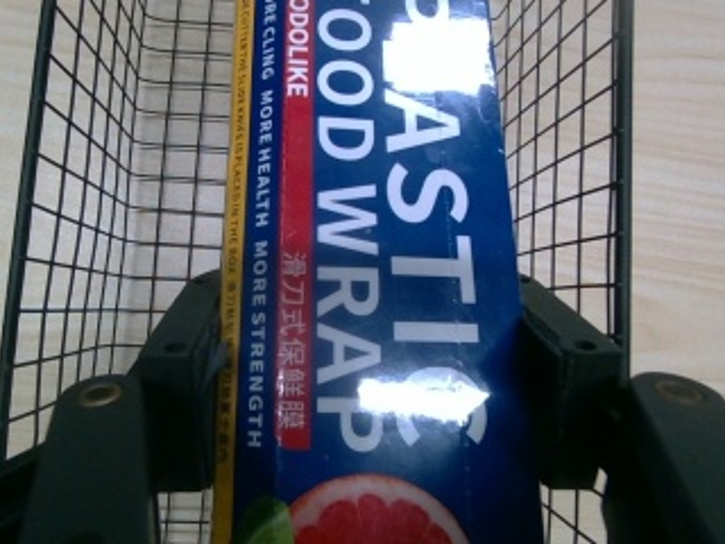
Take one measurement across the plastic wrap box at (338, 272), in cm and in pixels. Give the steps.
Physical span ≈ 5.0 cm
Endpoints: (223, 272), (517, 272)
Span in pixels = 517 - 223 = 294 px
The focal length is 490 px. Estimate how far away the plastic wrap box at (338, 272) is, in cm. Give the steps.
Depth = focal length · physical span / span in pixels = 490 · 5.0 / 294 = 8.3 cm
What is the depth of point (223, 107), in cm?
20.0
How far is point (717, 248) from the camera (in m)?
0.210
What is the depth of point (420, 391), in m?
0.077
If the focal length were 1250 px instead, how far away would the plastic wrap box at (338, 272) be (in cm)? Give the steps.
Depth = focal length · physical span / span in pixels = 1250 · 5.0 / 294 = 21.3 cm
